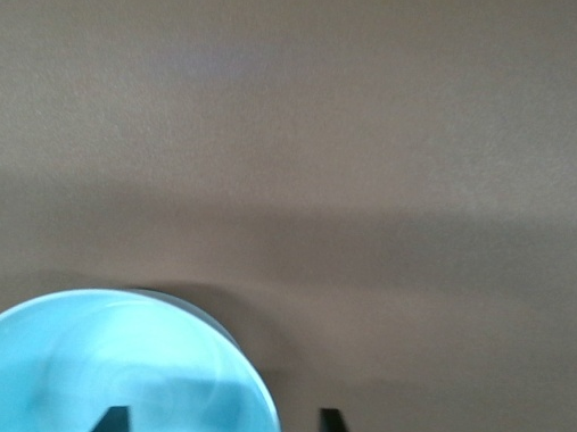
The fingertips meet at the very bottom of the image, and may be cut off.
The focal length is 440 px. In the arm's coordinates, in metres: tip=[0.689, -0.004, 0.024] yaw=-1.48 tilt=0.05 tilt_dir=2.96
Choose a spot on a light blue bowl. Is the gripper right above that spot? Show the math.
Light blue bowl: pixel (60, 385)
Spot straight below the gripper: (230, 403)
Error right in the picture ~ -0.070 m
Error up in the picture ~ 0.009 m
Picture right, in the arm's axes = (cos(yaw), sin(yaw)) = (cos(-1.48), sin(-1.48)) = (0.091, -0.996)
Picture up, in the arm's axes = (-sin(yaw), cos(yaw)) = (0.996, 0.091)
Move = error right * picture right + error up * picture up = -0.070 * (0.091, -0.996) + 0.009 * (0.996, 0.091) = (0.003, 0.071) m
New position = tip + move = (0.689, -0.004) + (0.003, 0.071) = (0.692, 0.067) m
Length of the move = sqrt(0.003**2 + 0.071**2) = 0.071 m
Lined up (within 0.02 m)? 0.071 >= 0.02, so no
